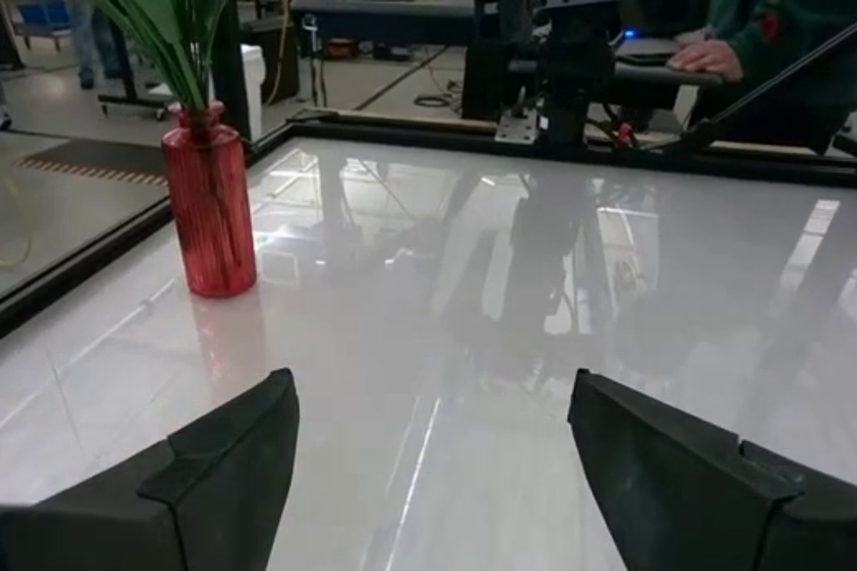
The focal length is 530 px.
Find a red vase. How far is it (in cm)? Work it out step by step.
Position in the image: (199, 145)
Edges: (197, 112), (224, 297)
Apparent size = √((224 - 197)² + (297 - 112)²) = 187 px
Physical size ≈ 13.1 cm
Depth = focal length · physical size / apparent size = 530 · 13.1 / 187 = 37.1 cm
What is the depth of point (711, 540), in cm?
6.7
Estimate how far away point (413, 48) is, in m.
1.03
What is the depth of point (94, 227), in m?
2.41
